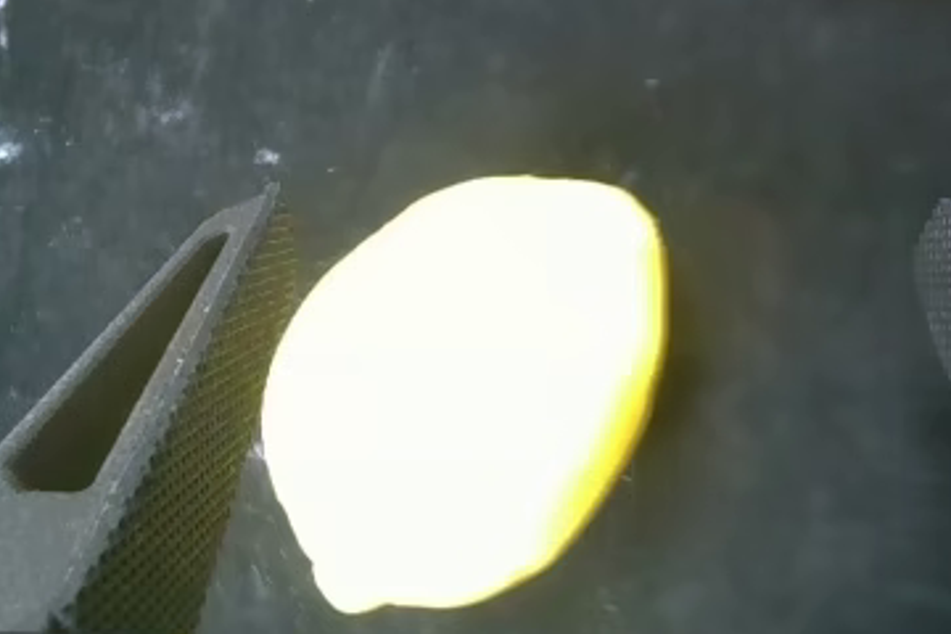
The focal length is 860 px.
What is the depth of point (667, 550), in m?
0.187
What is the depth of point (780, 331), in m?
0.184
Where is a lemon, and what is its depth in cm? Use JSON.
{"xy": [474, 339], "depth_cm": 14.4}
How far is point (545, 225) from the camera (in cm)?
15.2
